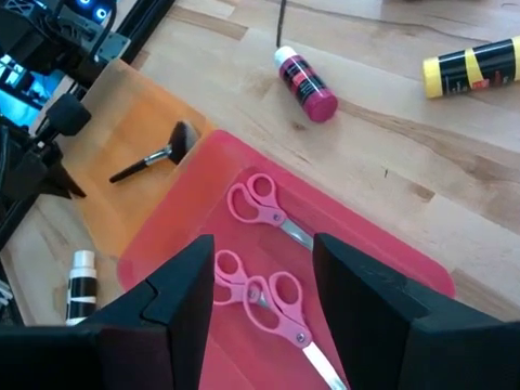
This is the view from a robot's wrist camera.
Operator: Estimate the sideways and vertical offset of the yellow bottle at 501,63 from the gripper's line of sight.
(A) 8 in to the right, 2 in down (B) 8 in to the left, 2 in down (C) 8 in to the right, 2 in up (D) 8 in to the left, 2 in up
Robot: (C) 8 in to the right, 2 in up
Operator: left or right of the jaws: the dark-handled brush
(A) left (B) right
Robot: (A) left
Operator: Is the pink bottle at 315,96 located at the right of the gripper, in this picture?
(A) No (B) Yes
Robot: (B) Yes
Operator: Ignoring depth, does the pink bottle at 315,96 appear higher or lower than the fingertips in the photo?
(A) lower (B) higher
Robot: (B) higher
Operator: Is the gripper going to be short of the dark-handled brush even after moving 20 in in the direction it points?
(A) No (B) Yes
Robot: (A) No
